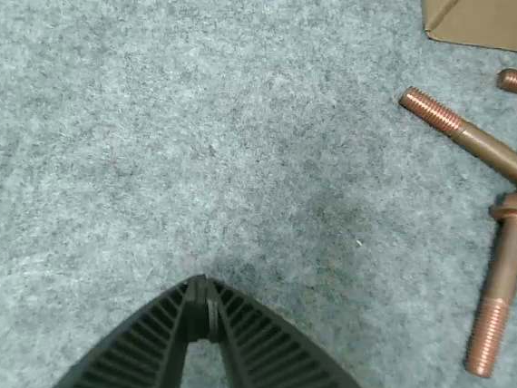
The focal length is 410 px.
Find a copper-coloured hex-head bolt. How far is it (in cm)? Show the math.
Pixel: (503, 274)
Endpoints: (483, 376), (514, 193)
Span in the image = √((514 - 483)² + (376 - 193)²) = 186 px
Physical span ≈ 7.5 cm
Distance = focal length × physical span / span in the image = 410 × 7.5 / 186 = 16.5 cm
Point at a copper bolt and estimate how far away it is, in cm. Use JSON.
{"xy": [510, 79], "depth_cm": 18.8}
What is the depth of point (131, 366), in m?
0.090
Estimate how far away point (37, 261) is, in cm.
14.5
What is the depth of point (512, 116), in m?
0.191
